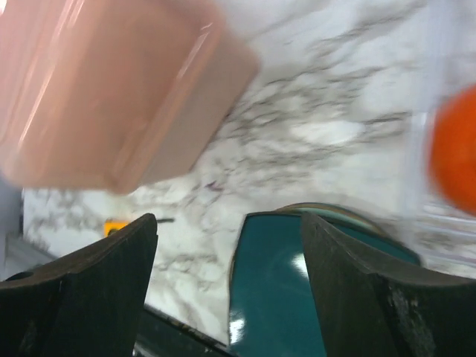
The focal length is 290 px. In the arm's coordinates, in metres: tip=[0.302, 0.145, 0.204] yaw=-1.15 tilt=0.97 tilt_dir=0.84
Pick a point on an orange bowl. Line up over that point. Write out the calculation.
Orange bowl: at (456, 148)
Where the gripper would land: (324, 194)
Offset right in the image ≈ 0.108 m
Offset up in the image ≈ 0.038 m
Image right, in the arm's axes = (cos(yaw), sin(yaw)) = (cos(-1.15), sin(-1.15)) = (0.408, -0.913)
Image up, in the arm's axes = (-sin(yaw), cos(yaw)) = (0.913, 0.408)
Move = offset right * image right + offset up * image up = 0.108 * (0.408, -0.913) + 0.038 * (0.913, 0.408) = (0.079, -0.083) m
Goal = tip + move = (0.302, 0.145) + (0.079, -0.083) = (0.381, 0.062) m
Distance to move = sqrt(0.079^2 + (-0.083)^2) = 0.115 m
Lined up before moving (within 0.02 m)? 0.115 >= 0.02, so no
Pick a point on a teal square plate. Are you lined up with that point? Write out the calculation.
Teal square plate: at (297, 282)
Where the gripper would land: (324, 194)
Offset right in the image ≈ -0.020 m
Offset up in the image ≈ -0.090 m
Image right, in the arm's axes = (cos(yaw), sin(yaw)) = (cos(-1.15), sin(-1.15)) = (0.408, -0.913)
Image up, in the arm's axes = (-sin(yaw), cos(yaw)) = (0.913, 0.408)
Move = offset right * image right + offset up * image up = -0.020 * (0.408, -0.913) + (-0.090) * (0.913, 0.408) = (-0.090, -0.018) m
Goal = tip + move = (0.302, 0.145) + (-0.090, -0.018) = (0.212, 0.127) m
Distance to move = sqrt((-0.090)^2 + (-0.018)^2) = 0.092 m
Lined up (within 0.02 m)? 0.092 >= 0.02, so no
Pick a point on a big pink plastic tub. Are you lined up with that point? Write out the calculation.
Big pink plastic tub: at (111, 82)
Where the gripper would land: (324, 194)
Offset right in the image ≈ -0.111 m
Offset up in the image ≈ 0.092 m
Image right, in the arm's axes = (cos(yaw), sin(yaw)) = (cos(-1.15), sin(-1.15)) = (0.408, -0.913)
Image up, in the arm's axes = (-sin(yaw), cos(yaw)) = (0.913, 0.408)
Move = offset right * image right + offset up * image up = -0.111 * (0.408, -0.913) + 0.092 * (0.913, 0.408) = (0.039, 0.139) m
Goal = tip + move = (0.302, 0.145) + (0.039, 0.139) = (0.341, 0.284) m
Distance to move = sqrt(0.039^2 + 0.139^2) = 0.144 m
Lined up (within 0.02 m)? 0.144 >= 0.02, so no
